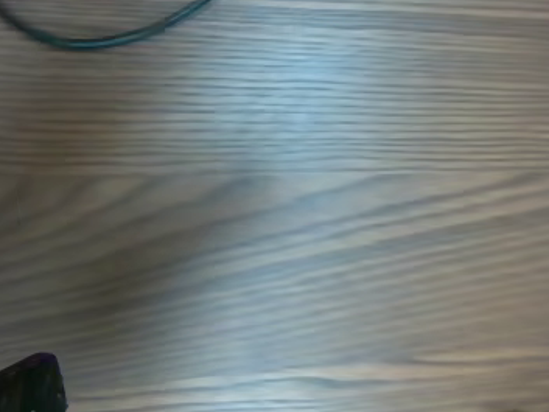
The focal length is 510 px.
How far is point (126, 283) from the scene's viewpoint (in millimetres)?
285

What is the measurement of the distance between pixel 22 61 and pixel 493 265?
0.30 m

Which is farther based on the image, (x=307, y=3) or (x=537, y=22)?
(x=537, y=22)

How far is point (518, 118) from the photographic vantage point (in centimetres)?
30.5

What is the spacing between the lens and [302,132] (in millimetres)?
286

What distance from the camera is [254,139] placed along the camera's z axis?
0.927 ft

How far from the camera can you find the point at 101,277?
0.28m

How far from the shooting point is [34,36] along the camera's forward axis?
10.15 inches

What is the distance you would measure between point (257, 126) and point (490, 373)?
0.23 m

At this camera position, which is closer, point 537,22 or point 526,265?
point 537,22

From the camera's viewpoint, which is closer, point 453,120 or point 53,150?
point 53,150

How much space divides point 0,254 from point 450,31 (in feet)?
0.91

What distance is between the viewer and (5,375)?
0.277 feet

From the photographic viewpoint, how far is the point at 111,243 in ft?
0.92

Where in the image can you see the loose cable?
(109,42)

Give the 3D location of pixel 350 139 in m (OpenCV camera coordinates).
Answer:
(0.045, -0.039, 0.291)

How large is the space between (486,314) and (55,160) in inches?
10.88

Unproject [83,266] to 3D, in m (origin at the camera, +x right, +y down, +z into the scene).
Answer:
(-0.102, 0.033, 0.280)
